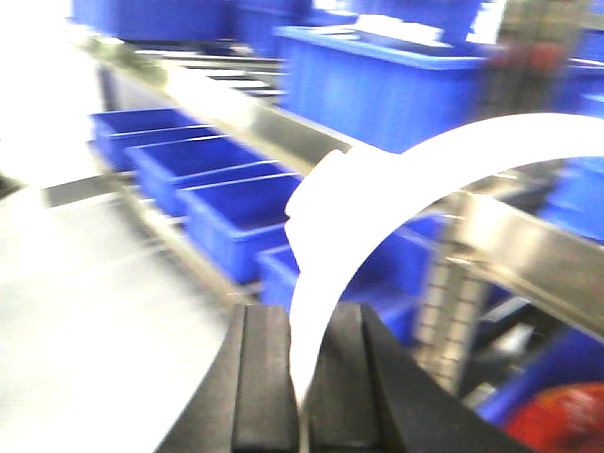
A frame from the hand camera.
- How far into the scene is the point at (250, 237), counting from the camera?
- 1.27 metres
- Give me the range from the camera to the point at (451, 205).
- 0.64 metres
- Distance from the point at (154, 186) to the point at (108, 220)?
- 0.72 metres
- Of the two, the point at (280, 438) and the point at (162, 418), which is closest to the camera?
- the point at (280, 438)
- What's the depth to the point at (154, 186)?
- 1.65 metres
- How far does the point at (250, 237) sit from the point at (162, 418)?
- 0.57 metres
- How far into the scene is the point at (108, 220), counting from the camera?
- 2.24 metres
